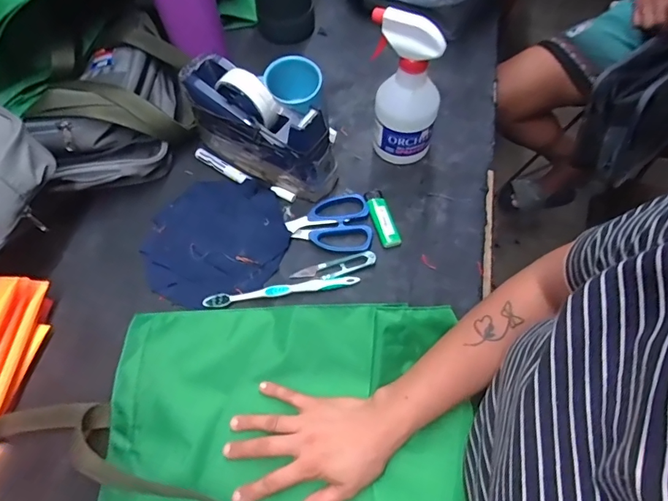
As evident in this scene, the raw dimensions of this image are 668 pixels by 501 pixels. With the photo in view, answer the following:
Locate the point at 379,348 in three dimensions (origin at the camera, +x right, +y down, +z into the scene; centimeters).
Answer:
(4.6, 10.0, 45.0)

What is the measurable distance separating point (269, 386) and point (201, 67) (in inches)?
15.66

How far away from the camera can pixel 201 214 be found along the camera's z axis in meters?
0.569

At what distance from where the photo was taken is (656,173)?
1.090 metres

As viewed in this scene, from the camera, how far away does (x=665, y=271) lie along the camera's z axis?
0.228 metres

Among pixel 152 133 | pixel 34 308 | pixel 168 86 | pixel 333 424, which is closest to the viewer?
pixel 333 424

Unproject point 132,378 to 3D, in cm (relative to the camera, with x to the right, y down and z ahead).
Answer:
(-20.9, 13.3, 45.4)

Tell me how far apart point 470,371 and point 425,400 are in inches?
1.94

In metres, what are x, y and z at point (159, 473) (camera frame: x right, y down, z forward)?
(-0.167, 0.214, 0.421)

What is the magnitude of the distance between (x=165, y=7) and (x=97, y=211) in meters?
0.279

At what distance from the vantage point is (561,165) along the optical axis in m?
1.189

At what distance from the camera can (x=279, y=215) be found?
55.7 cm

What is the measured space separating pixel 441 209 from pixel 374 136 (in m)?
0.135

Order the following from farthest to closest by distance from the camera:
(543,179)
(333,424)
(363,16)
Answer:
1. (543,179)
2. (363,16)
3. (333,424)

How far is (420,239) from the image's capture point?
21.35 inches

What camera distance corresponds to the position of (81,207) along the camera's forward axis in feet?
1.836

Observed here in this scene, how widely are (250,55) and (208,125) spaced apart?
27.5cm

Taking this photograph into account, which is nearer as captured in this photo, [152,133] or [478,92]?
[152,133]

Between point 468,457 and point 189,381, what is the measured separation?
0.280 m

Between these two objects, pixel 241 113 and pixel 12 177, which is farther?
pixel 241 113

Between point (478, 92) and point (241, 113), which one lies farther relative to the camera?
point (478, 92)

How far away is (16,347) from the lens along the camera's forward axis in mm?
449

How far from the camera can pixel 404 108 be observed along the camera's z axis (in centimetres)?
51.9
